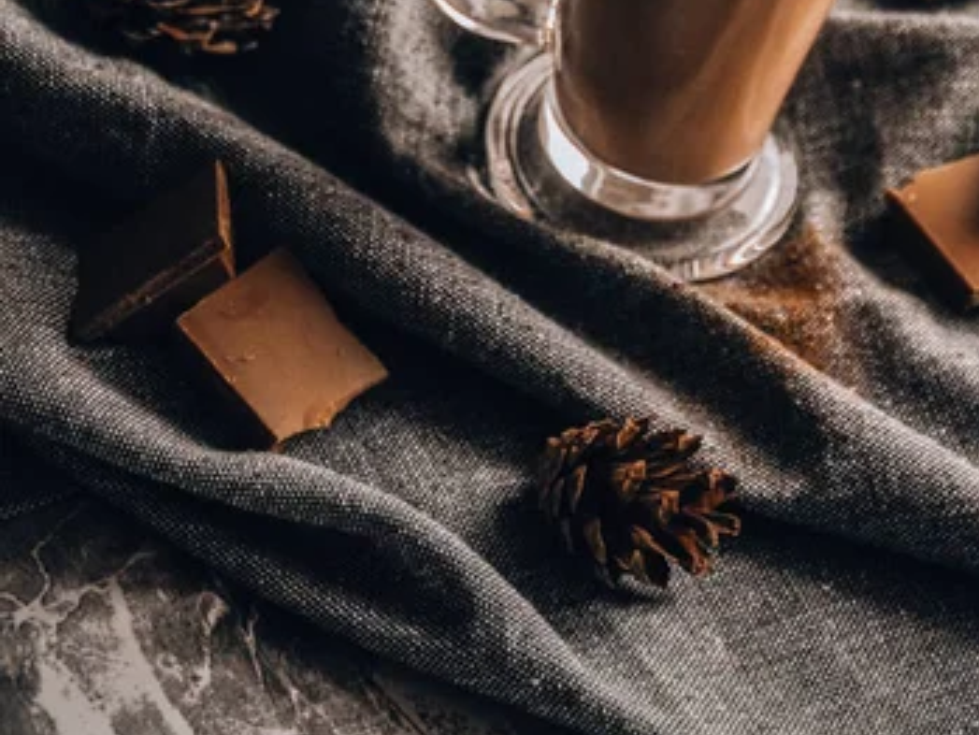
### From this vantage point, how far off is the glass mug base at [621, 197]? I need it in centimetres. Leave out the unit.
65.8

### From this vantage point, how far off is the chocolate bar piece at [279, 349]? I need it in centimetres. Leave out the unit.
58.9

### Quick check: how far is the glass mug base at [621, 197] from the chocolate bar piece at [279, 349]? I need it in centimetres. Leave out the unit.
10.1

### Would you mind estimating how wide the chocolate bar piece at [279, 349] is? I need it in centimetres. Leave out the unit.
3.5

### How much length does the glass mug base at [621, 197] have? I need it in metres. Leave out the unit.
0.069

